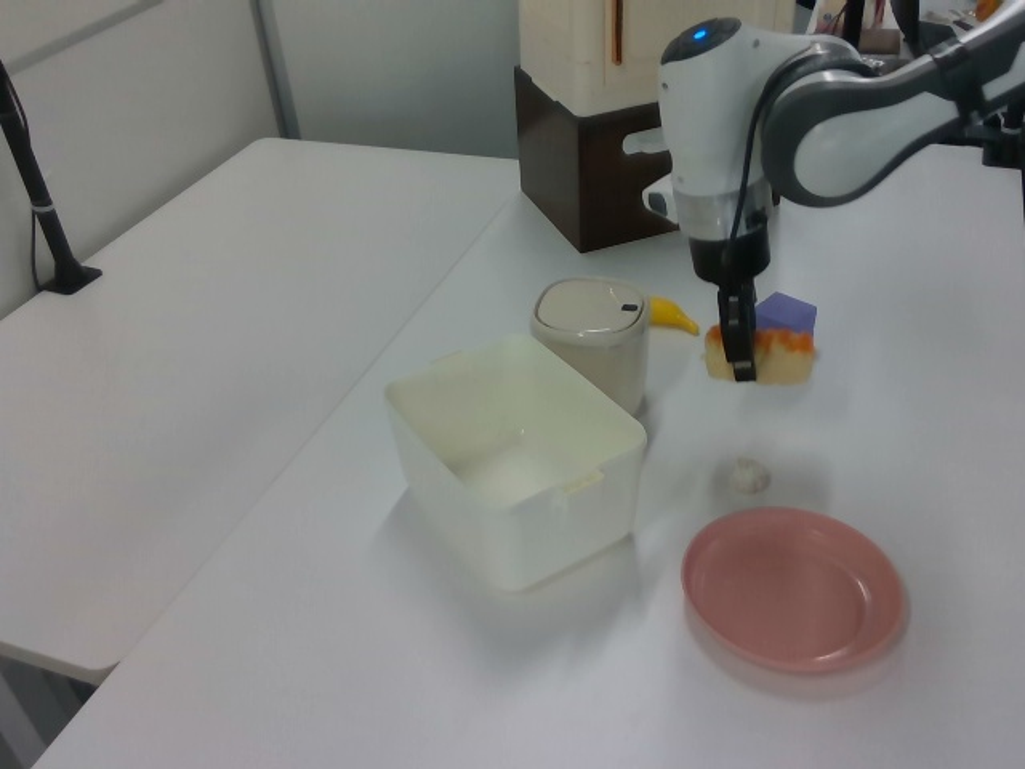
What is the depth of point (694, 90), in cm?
82.5
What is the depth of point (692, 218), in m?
0.908
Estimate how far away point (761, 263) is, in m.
0.938
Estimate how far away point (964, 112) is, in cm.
74.6
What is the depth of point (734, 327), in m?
0.939
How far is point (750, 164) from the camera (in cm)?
87.2
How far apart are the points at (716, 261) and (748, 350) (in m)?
0.095
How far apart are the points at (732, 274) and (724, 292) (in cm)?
2.2
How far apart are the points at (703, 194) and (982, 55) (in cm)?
24.8
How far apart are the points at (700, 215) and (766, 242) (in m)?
0.082
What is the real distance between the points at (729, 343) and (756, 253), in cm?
9.1
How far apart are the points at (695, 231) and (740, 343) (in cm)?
12.1
